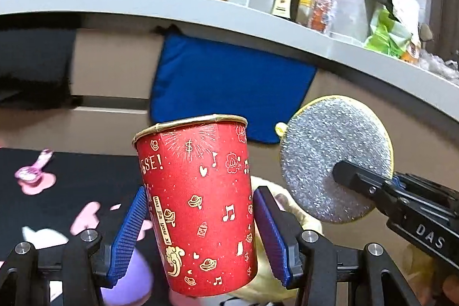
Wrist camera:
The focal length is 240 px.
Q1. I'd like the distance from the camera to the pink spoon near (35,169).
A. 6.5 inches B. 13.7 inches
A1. B

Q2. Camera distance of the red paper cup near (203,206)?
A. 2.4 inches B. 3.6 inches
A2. B

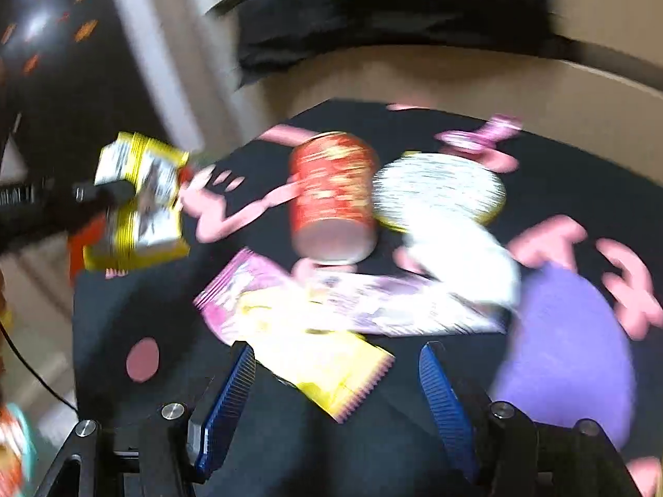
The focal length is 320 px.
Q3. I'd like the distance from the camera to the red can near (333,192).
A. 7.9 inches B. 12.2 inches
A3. A

